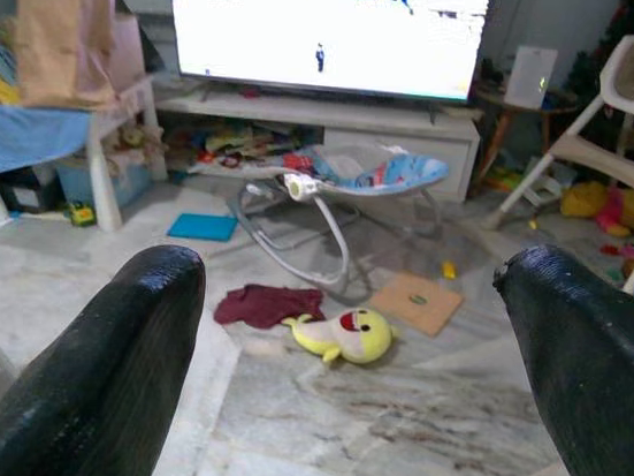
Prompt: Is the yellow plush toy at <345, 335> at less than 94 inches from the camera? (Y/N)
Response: Y

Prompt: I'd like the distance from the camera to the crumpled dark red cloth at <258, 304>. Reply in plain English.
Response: 48.5 inches or so.

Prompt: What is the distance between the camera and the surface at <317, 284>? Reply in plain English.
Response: 52.4 inches.

